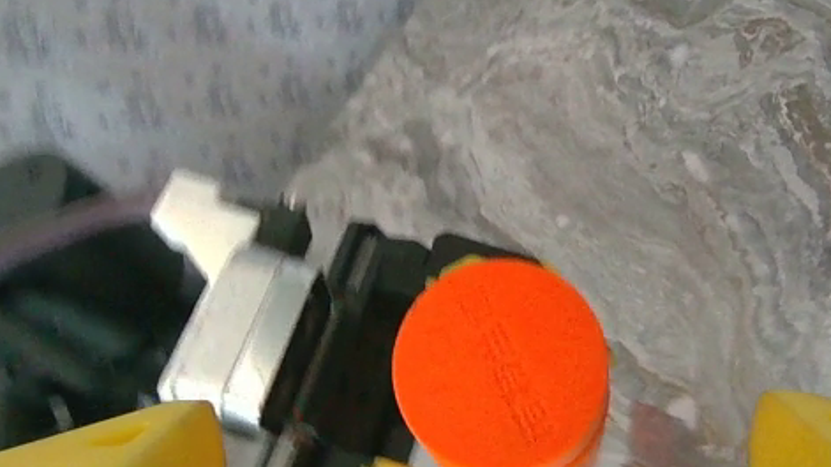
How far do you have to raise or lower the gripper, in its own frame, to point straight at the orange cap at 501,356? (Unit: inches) 1.3 in down
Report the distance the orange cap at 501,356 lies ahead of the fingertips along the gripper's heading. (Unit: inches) 2.1 in
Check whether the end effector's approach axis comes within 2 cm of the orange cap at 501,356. no
